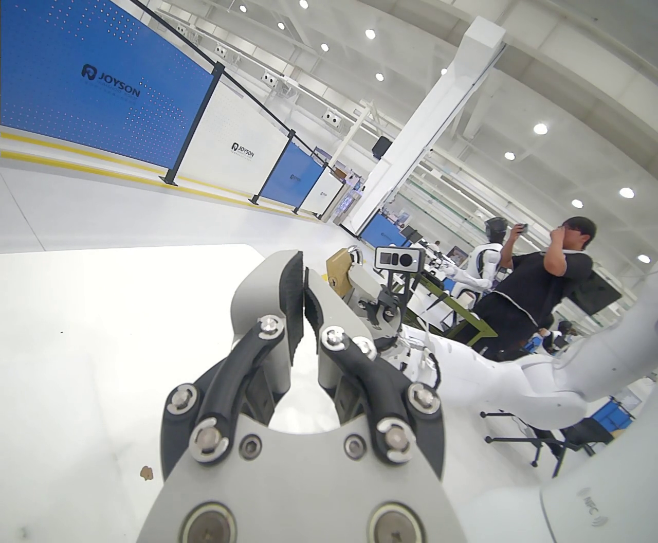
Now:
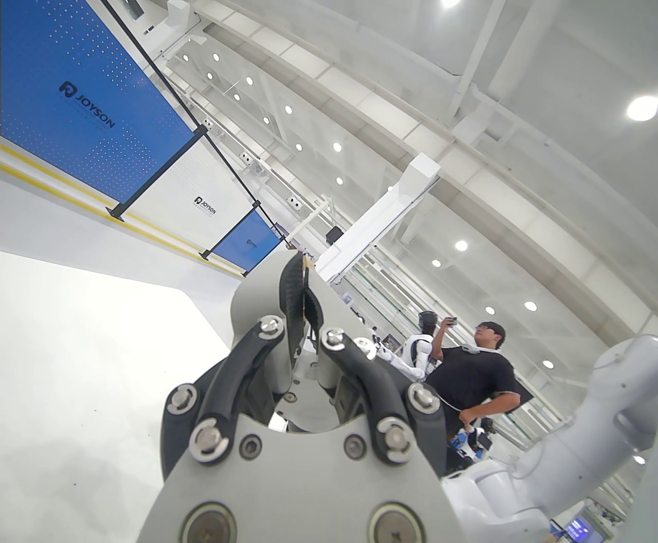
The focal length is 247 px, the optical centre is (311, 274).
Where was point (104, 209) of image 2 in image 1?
[156, 178]
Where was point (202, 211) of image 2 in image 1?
[241, 157]
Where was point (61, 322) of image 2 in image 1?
[173, 292]
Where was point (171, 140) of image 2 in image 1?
[192, 87]
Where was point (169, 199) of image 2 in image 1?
[209, 152]
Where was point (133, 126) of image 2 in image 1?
[156, 87]
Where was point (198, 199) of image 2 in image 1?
[235, 145]
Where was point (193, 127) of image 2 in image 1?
[209, 68]
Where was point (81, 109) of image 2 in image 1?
[107, 87]
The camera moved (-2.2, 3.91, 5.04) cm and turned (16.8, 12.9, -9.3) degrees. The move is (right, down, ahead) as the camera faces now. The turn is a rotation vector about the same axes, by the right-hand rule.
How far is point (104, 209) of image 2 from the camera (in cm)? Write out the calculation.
Same point in image 1: (156, 178)
Lens distortion: too large to triangulate
Depth by eye ≈ 204.5 cm
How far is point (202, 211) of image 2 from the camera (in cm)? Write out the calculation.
Same point in image 1: (241, 157)
Lens distortion: small
With the camera's turn undone = (241, 157) rotated by (-16.8, -12.9, 9.3) degrees = (201, 217)
Shift in y = 217 − 211 = 6 px, too small to triangulate
Depth by eye ≈ 300.6 cm
